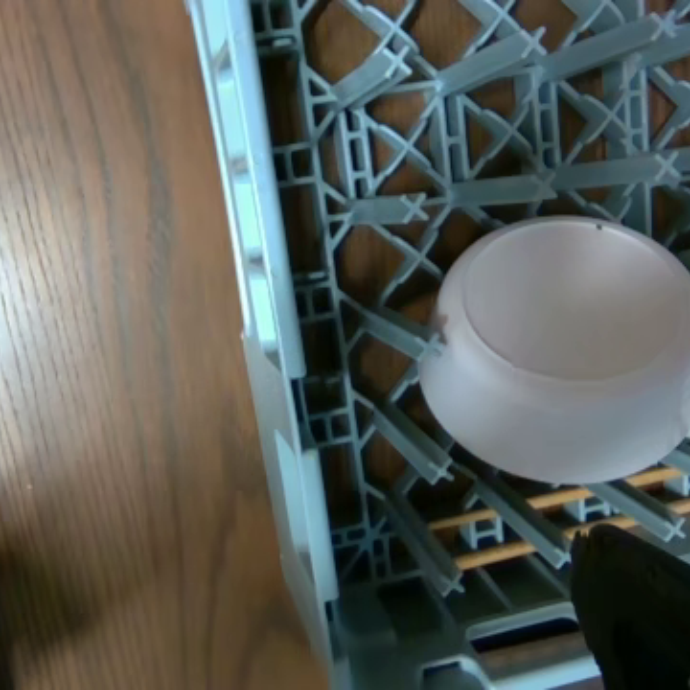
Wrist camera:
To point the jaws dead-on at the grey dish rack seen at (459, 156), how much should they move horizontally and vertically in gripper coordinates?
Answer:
right 9.3 cm; up 2.2 cm
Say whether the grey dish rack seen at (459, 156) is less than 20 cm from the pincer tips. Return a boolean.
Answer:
false
